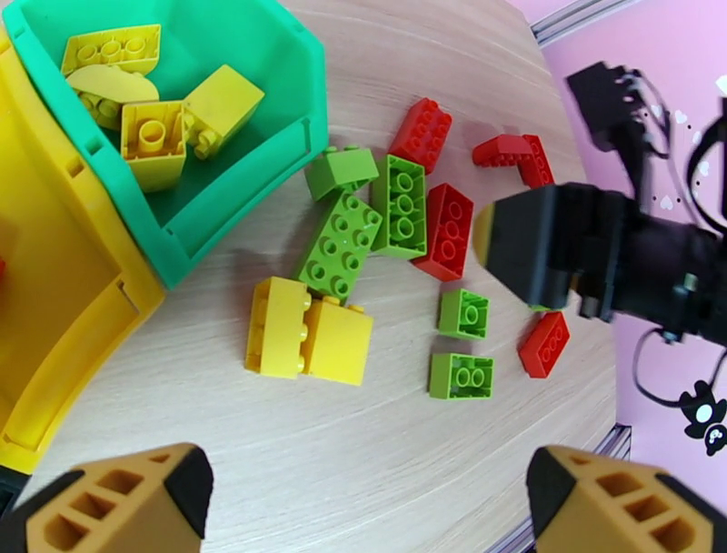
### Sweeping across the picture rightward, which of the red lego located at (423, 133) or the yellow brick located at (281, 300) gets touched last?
the red lego

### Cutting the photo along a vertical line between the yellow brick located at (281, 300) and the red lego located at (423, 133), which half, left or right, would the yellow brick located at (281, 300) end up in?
left

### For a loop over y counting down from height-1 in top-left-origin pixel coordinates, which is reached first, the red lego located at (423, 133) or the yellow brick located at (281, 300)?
the yellow brick

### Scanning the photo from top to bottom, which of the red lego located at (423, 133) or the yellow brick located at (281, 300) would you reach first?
the red lego

